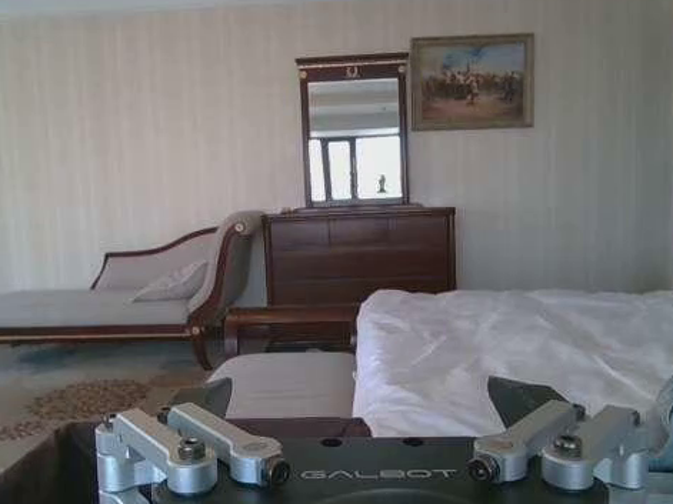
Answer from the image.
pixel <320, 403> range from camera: 55in.
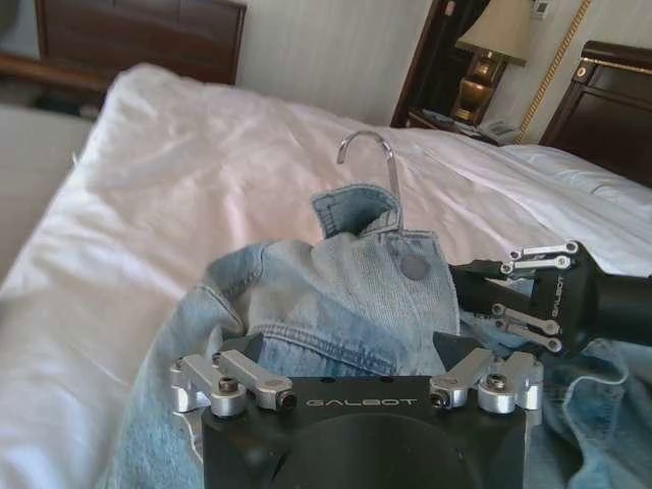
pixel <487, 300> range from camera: 14in.
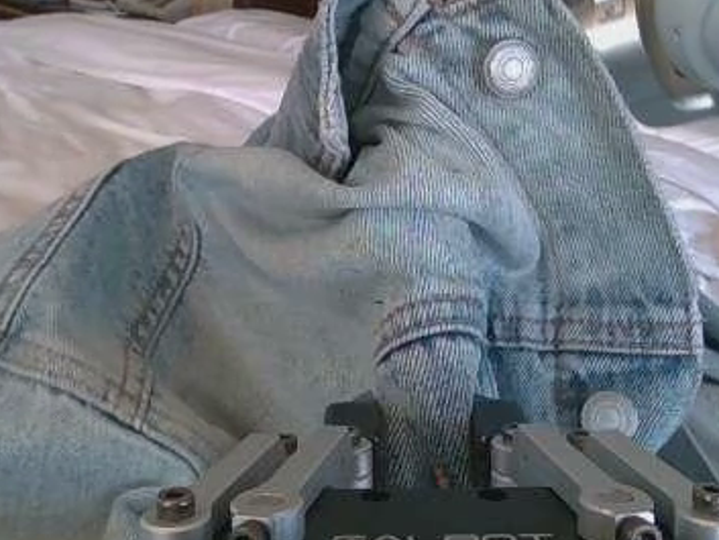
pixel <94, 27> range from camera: 60in.
